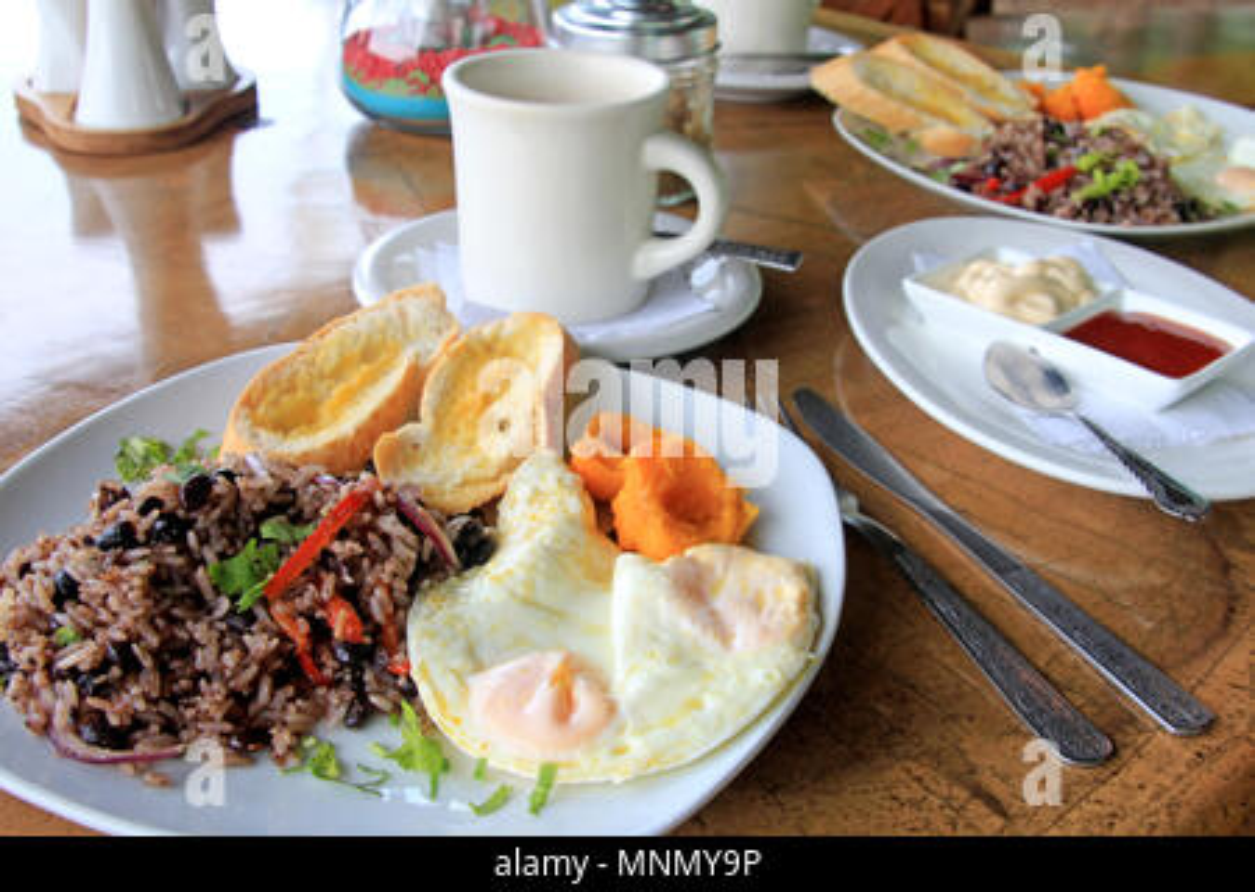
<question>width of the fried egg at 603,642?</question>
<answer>About 11.4cm.</answer>
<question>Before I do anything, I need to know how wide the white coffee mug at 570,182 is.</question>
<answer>About 9.0cm.</answer>
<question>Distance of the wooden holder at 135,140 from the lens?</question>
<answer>About 81.0cm.</answer>
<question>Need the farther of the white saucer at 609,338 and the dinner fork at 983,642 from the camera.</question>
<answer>The white saucer.</answer>
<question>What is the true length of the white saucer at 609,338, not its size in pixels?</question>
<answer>About 15.4cm.</answer>
